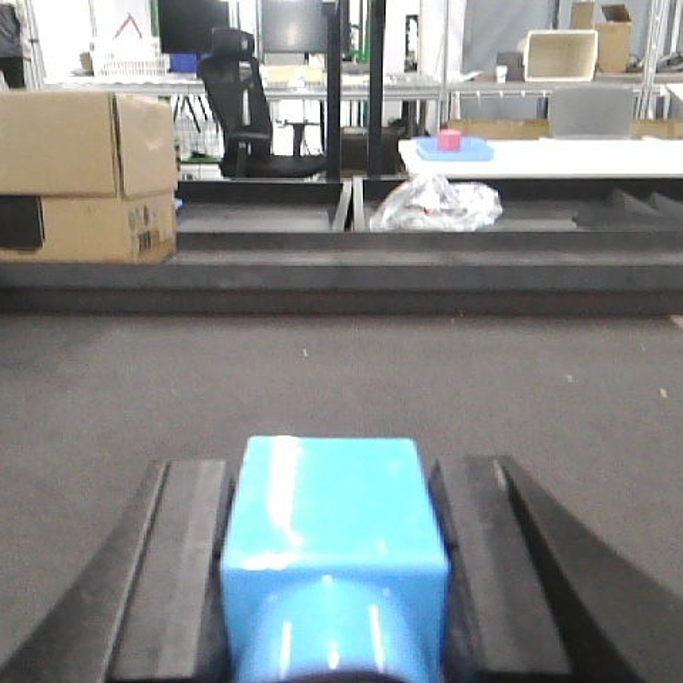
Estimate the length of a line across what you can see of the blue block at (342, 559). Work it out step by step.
Real size ≈ 2.7 cm
Edge pixels: (222, 559), (446, 559)
Apparent size = 446 - 222 = 224 px
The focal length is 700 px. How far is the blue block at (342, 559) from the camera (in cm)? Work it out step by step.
Depth = focal length · real size / apparent size = 700 · 2.7 / 224 = 8.4 cm
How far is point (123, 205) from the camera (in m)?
0.912
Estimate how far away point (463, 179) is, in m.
1.867
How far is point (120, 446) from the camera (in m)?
0.651
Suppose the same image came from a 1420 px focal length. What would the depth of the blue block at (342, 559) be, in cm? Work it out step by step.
Depth = focal length · real size / apparent size = 1420 · 2.7 / 224 = 17.1 cm
